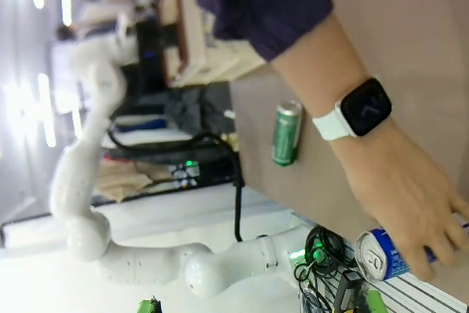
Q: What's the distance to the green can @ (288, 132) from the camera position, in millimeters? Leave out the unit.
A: 691
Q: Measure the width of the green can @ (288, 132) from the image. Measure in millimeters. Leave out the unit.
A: 52
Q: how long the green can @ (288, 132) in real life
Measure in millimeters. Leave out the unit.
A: 135
